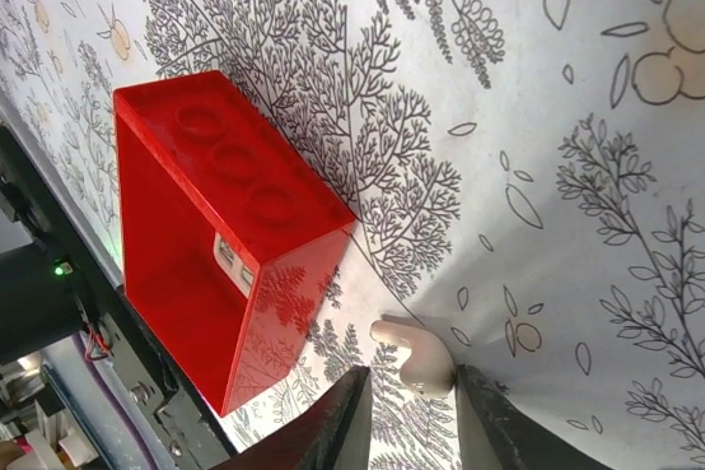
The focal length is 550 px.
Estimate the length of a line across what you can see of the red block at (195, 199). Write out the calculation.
Actual span ≈ 9.4 cm
Edge pixels: (113, 94), (305, 340)
Span in the image = √((305 − 113)² + (340 − 94)²) = 312 px
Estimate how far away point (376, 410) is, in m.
0.194
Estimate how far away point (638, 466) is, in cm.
12.6
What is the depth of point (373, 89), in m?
0.128
